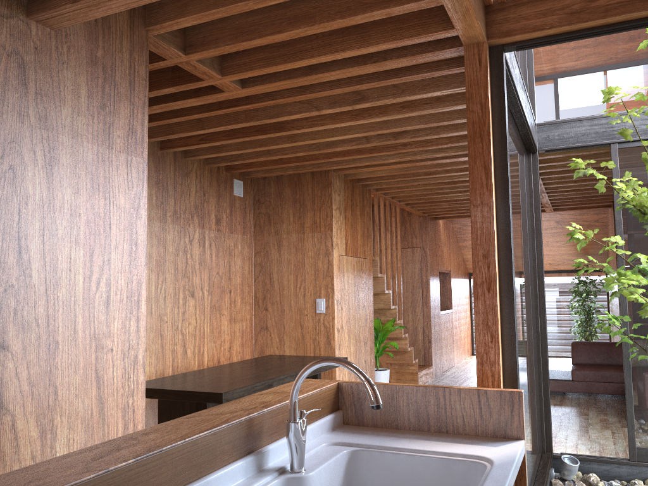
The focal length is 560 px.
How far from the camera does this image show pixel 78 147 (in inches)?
76.1

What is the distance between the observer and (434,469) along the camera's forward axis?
1435 millimetres

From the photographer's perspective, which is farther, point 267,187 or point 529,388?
point 267,187

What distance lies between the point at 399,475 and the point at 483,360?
100 cm

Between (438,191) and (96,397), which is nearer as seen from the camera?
(96,397)

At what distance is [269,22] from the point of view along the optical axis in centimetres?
236

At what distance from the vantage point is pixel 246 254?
5168 mm

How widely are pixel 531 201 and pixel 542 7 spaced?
6.94ft

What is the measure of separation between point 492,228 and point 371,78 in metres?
1.07

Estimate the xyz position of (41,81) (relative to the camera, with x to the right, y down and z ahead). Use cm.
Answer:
(-94, -53, 181)

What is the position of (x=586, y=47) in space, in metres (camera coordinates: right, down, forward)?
(1.92, -1.50, 4.25)

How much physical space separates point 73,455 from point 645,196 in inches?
126

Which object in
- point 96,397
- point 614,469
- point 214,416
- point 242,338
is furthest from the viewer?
point 242,338

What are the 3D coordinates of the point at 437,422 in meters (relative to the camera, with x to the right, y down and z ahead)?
(0.31, 0.52, 1.65)

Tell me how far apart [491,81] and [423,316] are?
20.9ft

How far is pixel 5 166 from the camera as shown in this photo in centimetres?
168

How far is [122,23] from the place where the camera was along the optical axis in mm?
2150

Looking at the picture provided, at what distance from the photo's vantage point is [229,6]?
210 centimetres

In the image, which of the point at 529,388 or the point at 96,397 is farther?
the point at 529,388

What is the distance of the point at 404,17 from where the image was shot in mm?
2408

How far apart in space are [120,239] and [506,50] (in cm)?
181

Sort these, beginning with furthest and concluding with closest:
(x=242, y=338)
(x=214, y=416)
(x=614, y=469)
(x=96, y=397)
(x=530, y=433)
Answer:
(x=242, y=338) > (x=614, y=469) > (x=530, y=433) > (x=96, y=397) > (x=214, y=416)

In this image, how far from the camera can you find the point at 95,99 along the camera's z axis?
2009 mm
